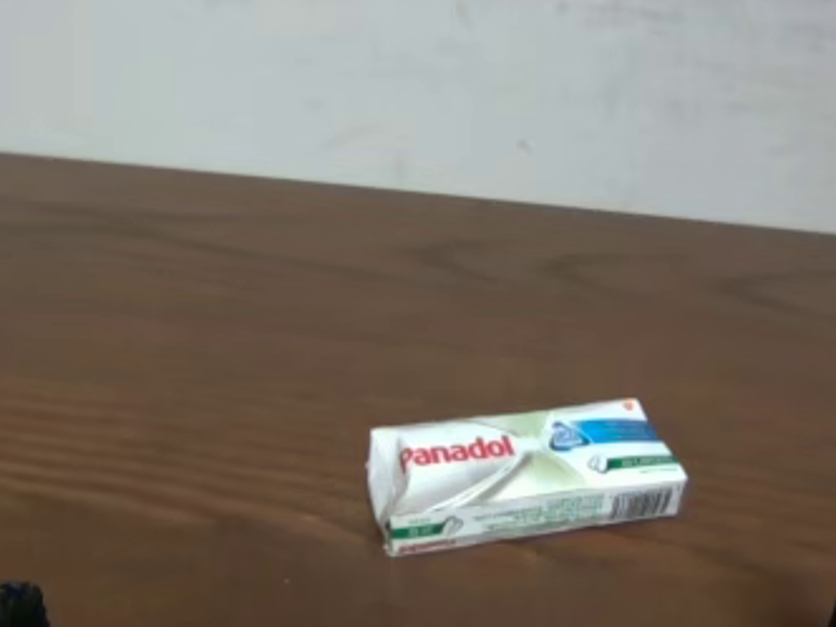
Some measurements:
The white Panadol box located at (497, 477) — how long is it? 0.123 meters
